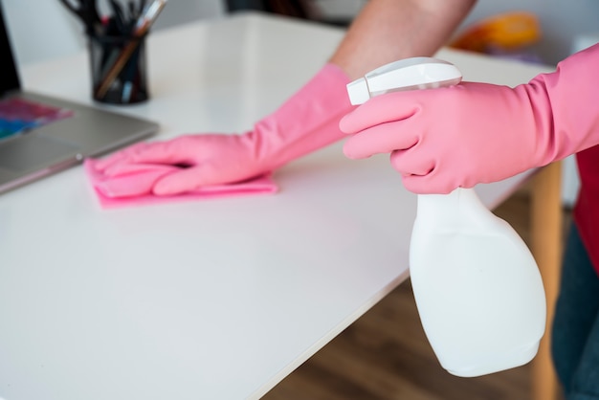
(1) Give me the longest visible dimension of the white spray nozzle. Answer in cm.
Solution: 10 centimeters
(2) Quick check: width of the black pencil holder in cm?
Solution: 7 centimeters
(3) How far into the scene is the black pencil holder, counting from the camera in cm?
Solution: 155 centimeters
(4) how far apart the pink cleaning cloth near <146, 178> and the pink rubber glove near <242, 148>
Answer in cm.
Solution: 11 centimeters
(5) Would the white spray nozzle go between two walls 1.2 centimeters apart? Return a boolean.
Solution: false
